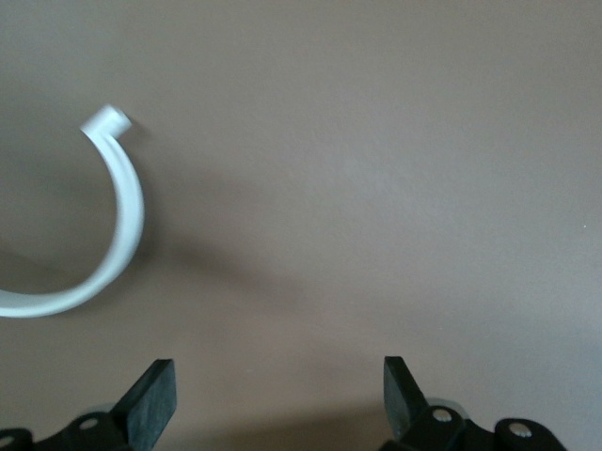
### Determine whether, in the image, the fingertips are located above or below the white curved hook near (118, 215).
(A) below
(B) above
A

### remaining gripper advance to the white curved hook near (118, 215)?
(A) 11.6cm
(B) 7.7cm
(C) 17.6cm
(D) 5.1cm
A

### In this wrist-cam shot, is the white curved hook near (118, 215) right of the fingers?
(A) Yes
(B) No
B

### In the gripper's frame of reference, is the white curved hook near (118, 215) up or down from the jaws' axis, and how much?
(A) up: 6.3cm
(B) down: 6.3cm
A

